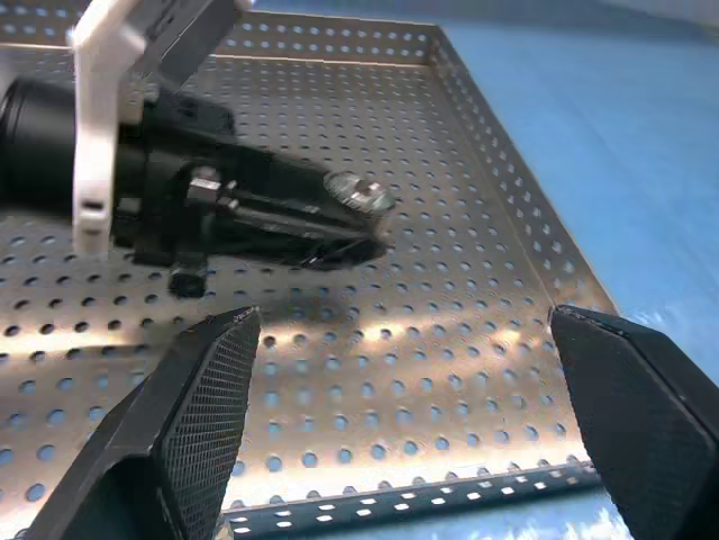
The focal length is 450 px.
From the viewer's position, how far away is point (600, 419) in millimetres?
83

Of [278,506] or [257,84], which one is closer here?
[278,506]

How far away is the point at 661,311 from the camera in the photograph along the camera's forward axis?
0.28m

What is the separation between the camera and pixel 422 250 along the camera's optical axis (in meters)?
0.28

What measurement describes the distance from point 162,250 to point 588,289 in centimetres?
21.8

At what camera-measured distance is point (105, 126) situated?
0.14 metres

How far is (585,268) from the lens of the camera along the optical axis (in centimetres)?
24.7

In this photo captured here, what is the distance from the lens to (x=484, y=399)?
8.67 inches

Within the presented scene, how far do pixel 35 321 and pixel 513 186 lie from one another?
0.29m

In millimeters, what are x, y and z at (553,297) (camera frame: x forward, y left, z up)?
(269, -122, -16)

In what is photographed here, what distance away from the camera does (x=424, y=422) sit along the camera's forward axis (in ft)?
0.68

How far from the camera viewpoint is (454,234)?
0.980 ft

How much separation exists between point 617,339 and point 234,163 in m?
0.14

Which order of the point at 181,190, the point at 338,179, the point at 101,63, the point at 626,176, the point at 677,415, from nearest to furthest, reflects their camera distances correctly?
the point at 677,415
the point at 101,63
the point at 181,190
the point at 338,179
the point at 626,176

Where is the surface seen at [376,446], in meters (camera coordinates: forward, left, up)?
(0.197, -0.010, -0.078)

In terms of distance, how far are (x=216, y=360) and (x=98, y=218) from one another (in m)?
0.10

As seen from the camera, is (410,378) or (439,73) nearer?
(410,378)

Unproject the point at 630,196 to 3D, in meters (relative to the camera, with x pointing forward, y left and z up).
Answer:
(0.361, -0.228, 0.061)

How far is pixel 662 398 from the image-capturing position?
0.07 m

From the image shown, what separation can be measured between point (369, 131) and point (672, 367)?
0.33 meters

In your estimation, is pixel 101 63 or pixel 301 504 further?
pixel 301 504

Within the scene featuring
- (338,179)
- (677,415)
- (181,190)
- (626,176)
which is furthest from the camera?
(626,176)

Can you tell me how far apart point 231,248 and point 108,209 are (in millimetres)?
48
